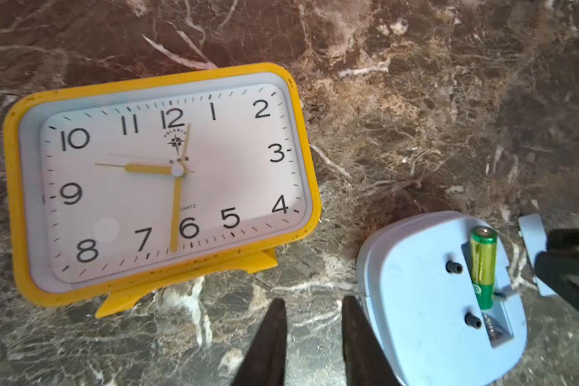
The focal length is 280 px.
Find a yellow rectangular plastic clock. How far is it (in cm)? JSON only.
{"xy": [158, 178], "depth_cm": 15.4}
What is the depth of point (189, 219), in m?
0.154
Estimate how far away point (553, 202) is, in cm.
23.6
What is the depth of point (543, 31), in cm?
26.5
